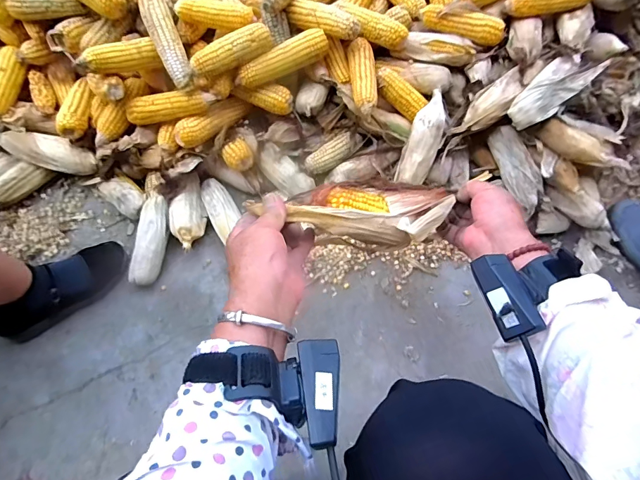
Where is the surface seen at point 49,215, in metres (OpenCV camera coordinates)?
(-0.570, -0.053, 0.833)

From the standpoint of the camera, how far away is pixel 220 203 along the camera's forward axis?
797mm

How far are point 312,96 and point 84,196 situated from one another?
0.54 meters

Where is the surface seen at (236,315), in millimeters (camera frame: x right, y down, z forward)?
(-58, 53, 278)

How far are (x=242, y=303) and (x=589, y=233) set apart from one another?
0.83 meters

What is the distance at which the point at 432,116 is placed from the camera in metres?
0.73

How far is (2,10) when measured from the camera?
0.80 m

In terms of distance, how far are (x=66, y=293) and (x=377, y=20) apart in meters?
0.75

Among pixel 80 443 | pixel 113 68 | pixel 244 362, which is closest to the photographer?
pixel 244 362

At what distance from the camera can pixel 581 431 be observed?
26.1 cm

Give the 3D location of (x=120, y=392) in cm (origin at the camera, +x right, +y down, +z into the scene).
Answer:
(-34.3, 26.1, 67.7)

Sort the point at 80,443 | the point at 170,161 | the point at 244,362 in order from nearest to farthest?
the point at 244,362, the point at 80,443, the point at 170,161

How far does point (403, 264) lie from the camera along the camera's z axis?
797 mm

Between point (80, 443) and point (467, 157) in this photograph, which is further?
point (467, 157)

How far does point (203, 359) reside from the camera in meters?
0.26

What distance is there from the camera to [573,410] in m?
0.28

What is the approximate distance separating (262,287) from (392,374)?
0.48m

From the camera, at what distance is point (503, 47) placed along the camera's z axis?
2.500ft

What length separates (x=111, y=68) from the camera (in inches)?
27.92

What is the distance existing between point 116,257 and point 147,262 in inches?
3.04

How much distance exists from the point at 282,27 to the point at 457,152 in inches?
16.90

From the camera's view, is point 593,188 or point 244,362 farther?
point 593,188

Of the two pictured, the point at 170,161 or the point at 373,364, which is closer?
the point at 373,364
